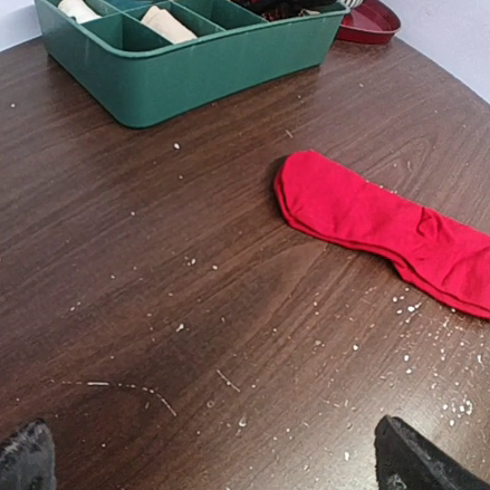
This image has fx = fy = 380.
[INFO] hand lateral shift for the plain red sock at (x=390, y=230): 13.5 cm right.
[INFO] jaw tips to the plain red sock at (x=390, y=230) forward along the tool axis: 19.2 cm.
